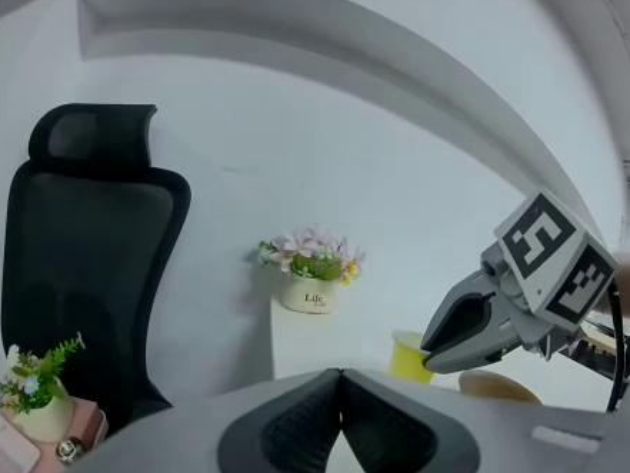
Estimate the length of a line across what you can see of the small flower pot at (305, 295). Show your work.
True span ≈ 11.2 cm
Edge pixels: (285, 291), (334, 300)
Span in the image = √((334 - 285)² + (300 - 291)²) = 50 px
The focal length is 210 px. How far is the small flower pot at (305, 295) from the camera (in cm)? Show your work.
Distance = focal length × true span / span in the image = 210 × 11.2 / 50 = 47.0 cm
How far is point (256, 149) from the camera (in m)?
0.461
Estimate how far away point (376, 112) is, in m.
0.526
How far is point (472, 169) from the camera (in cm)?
67.5
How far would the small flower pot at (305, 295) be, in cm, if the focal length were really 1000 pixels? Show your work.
Distance = focal length × true span / span in the image = 1000 × 11.2 / 50 = 224.0 cm
